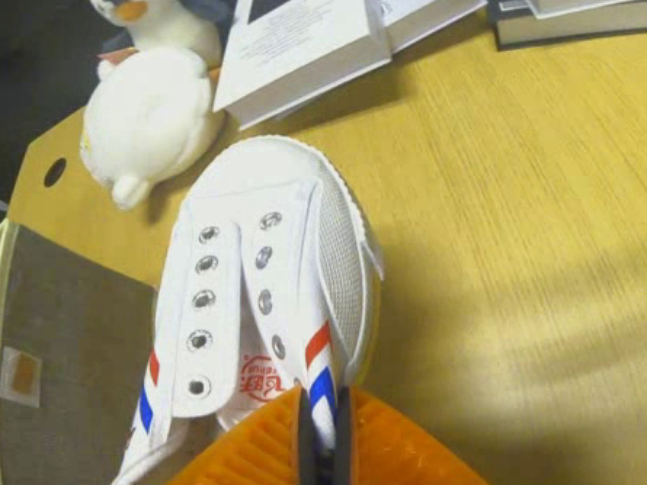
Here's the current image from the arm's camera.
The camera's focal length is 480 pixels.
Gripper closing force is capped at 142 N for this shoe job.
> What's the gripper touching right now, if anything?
The orange gripper appears to be pinching the edge of the white sneaker near its red and blue stripes.
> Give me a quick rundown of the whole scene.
A white sneaker without laces sits on a light wood-look surface, with an orange gripper at its opening. Behind it are white plush toys and some white book- or box-like items. A grey panel or open container with a pale edge is at the left.
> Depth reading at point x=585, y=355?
256 millimeters
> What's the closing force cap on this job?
142 N
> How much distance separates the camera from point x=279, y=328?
149 millimeters
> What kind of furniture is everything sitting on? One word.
Table
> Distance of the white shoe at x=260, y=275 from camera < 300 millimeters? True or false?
True
